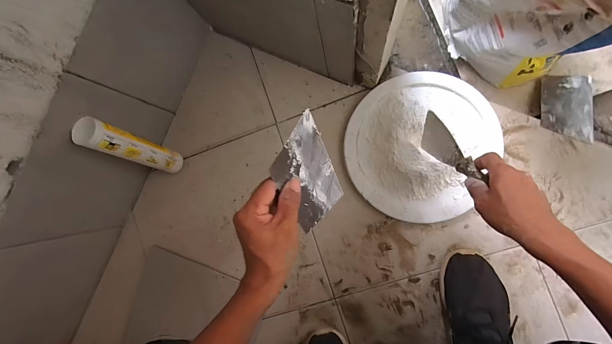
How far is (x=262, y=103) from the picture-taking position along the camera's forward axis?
66.5 cm

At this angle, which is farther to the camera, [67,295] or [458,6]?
[67,295]

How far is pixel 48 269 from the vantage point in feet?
1.927

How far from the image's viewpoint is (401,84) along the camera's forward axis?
1.956 ft

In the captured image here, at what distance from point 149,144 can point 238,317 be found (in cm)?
41.9

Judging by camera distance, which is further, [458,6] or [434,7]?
[434,7]

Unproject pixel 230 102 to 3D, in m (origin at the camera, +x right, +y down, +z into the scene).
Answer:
(-0.181, -0.168, 0.684)

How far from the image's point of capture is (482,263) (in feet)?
1.754

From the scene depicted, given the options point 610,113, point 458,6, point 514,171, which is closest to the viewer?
point 514,171

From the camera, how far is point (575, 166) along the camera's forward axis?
551mm

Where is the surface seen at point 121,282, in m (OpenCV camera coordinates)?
(-0.460, 0.277, 0.710)

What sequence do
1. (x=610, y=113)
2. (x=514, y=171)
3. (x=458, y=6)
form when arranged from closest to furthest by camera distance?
1. (x=514, y=171)
2. (x=458, y=6)
3. (x=610, y=113)

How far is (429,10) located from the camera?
25.98 inches

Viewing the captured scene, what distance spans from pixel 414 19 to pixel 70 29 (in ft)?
2.270

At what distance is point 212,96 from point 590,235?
2.779 feet

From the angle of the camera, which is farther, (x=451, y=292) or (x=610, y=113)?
(x=610, y=113)

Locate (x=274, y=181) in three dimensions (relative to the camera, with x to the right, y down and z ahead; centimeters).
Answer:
(-3.6, 1.1, 33.0)

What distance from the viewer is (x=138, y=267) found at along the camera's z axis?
69.8 centimetres

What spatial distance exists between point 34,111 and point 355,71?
0.536 meters

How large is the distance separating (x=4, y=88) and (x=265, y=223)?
399 millimetres

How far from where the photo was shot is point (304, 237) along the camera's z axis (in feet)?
2.061

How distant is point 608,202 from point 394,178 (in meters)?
0.409

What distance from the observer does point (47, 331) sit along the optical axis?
2.107 ft
